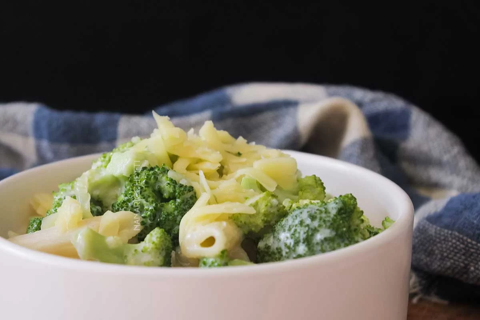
(1) How far does the green vegetable at pixel (314, 229) extend at its longest?
a: 77 millimetres b: 34 millimetres c: 117 millimetres d: 51 millimetres
Solution: b
